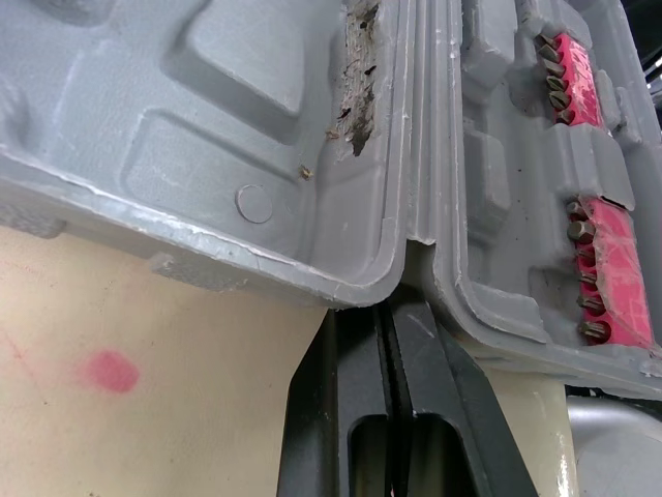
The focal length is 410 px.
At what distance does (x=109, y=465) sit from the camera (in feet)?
0.278

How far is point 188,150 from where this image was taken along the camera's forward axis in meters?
0.089

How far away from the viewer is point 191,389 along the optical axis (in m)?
0.095

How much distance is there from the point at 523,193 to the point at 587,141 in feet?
0.093

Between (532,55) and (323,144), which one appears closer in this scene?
(323,144)

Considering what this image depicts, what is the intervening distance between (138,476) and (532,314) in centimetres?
9.3

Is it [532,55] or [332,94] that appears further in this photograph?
[532,55]

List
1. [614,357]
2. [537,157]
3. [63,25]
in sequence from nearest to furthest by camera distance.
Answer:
[63,25] → [614,357] → [537,157]

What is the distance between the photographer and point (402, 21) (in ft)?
0.346

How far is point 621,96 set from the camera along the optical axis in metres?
0.173

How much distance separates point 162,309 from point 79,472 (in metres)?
0.036

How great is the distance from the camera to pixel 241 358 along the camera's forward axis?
10.1cm

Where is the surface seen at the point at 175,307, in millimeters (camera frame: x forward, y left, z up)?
(98, 38, -13)

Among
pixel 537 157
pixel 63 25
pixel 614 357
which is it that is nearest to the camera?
pixel 63 25

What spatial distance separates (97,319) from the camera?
0.092 metres

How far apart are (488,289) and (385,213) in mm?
29

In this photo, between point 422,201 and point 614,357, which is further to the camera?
point 614,357

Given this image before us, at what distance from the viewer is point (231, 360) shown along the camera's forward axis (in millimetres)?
100

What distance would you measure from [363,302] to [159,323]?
0.054 metres

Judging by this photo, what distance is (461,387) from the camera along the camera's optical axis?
63 millimetres

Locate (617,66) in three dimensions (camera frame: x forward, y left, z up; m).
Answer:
(0.185, -0.129, 0.084)

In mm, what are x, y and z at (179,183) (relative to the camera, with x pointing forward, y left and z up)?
(86, 33, 14)

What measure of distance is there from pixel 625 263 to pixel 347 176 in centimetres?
9.5
